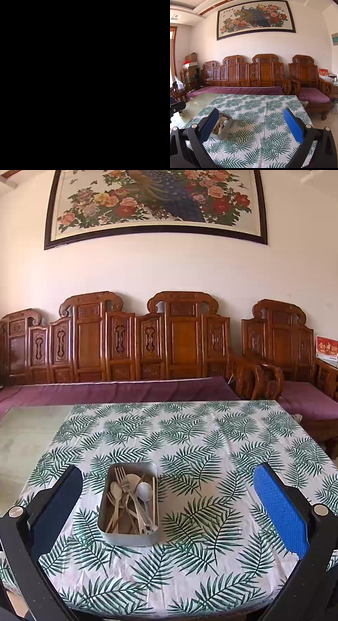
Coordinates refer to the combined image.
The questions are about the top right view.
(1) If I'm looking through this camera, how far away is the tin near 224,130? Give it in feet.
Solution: 1.3
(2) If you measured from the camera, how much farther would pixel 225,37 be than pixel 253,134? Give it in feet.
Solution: 3.8
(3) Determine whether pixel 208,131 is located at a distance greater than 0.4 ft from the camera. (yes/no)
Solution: No
